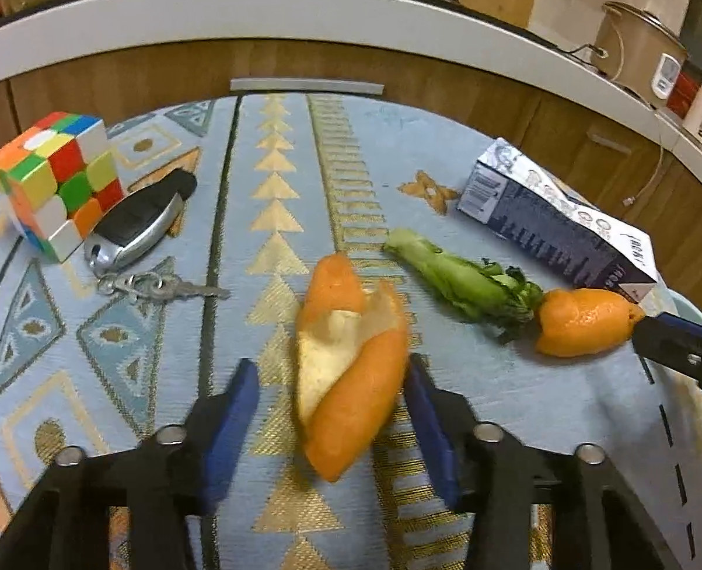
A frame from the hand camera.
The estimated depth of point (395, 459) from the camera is 11.7 cm.
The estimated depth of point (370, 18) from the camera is 24.4 cm.
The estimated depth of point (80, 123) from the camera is 12.7 cm.
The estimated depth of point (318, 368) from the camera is 11.2 cm.
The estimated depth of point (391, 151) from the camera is 24.2 cm.
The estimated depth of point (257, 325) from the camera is 14.2 cm.
